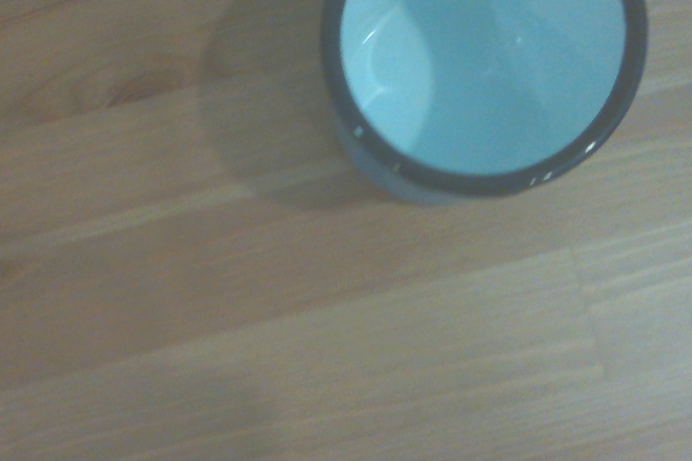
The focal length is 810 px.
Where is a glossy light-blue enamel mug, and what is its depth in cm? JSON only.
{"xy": [486, 17], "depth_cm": 29.3}
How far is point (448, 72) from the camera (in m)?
0.299
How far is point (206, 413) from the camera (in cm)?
29.9
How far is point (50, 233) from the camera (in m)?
0.310
